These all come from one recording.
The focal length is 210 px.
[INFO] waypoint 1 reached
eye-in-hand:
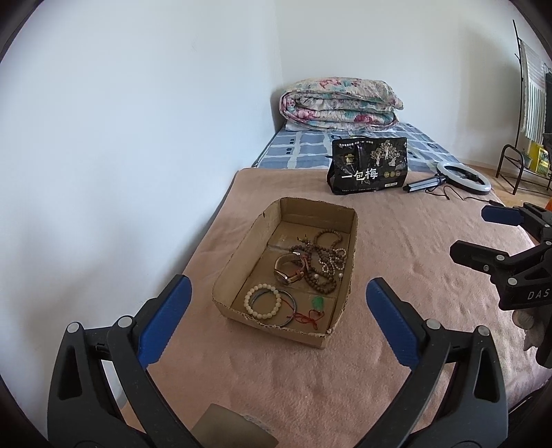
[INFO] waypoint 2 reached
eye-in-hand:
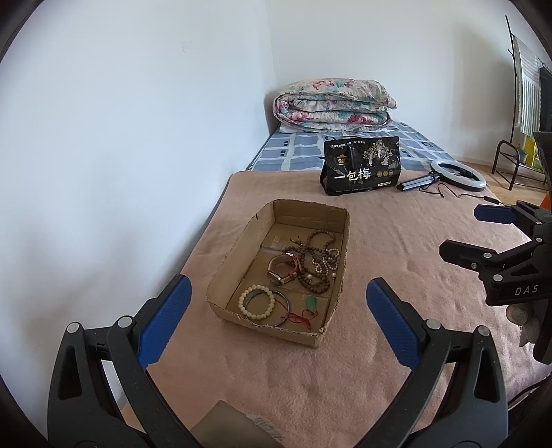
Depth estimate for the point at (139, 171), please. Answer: 30.8 centimetres
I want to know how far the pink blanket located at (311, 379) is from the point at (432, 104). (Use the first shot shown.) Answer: 199.6 centimetres
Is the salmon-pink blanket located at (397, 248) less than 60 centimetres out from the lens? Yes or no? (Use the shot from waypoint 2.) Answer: yes
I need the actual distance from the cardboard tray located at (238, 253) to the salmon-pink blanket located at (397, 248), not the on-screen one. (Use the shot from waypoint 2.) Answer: 30.6 centimetres
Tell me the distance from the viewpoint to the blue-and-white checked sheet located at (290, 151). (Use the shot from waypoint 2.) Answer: 93.2 centimetres
